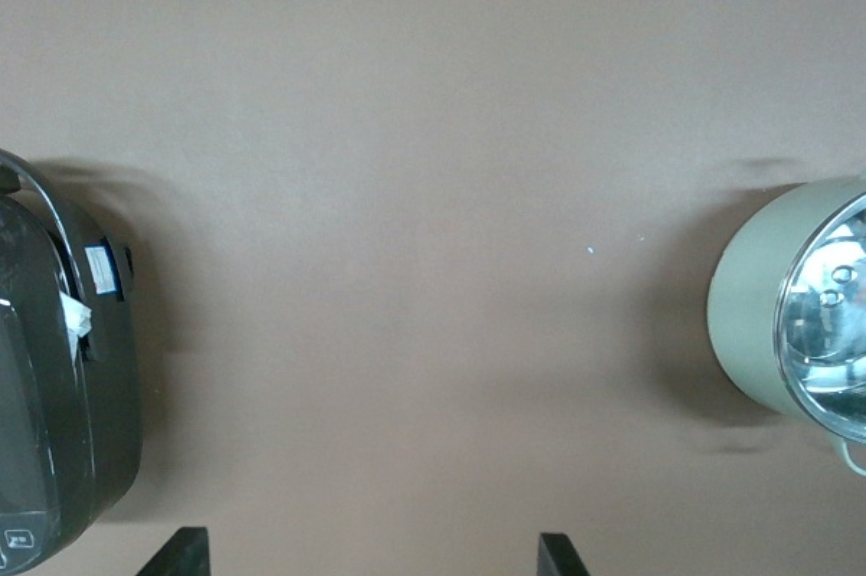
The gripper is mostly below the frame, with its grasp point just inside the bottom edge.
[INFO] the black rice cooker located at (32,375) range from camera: 17 in
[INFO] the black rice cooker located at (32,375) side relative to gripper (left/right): Left
